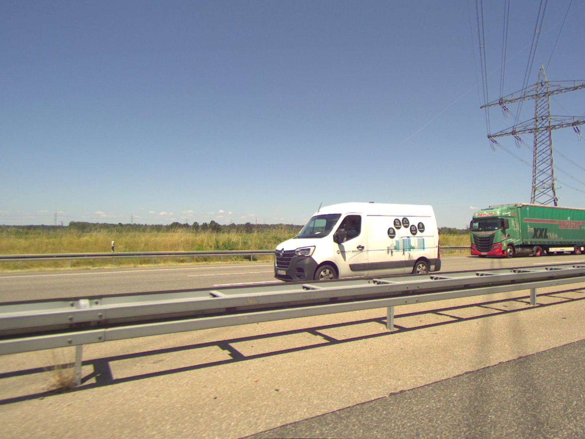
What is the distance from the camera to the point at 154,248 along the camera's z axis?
77.0 ft

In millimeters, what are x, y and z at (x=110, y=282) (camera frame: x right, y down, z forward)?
(-5533, 1850, 11146)

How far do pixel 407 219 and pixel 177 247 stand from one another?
56.0 ft

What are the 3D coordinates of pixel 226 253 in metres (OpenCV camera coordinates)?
(-4.45, 2.23, 24.71)

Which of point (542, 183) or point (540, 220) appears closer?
point (540, 220)

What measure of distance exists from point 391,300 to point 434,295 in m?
0.83

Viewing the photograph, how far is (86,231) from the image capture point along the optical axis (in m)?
23.8

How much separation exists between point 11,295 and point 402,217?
35.5ft

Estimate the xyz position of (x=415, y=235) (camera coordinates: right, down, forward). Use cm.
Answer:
(393, 48, 1139)

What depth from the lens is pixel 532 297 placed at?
747 cm

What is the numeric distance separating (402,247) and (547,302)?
4365 mm

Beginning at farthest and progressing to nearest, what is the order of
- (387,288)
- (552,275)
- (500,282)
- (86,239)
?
(86,239) → (552,275) → (500,282) → (387,288)

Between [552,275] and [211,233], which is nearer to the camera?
[552,275]

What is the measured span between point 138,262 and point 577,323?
764 inches

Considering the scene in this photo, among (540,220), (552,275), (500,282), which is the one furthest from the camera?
(540,220)

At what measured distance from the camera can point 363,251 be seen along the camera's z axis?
10257 mm

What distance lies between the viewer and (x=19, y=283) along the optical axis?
11.4 meters

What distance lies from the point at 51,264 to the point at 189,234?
8.59 meters

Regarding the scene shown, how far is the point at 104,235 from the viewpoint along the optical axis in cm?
2406

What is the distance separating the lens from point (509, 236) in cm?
2667

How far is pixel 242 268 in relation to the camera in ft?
51.7

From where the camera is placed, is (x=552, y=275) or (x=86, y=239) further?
(x=86, y=239)

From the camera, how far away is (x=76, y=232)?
23.1m
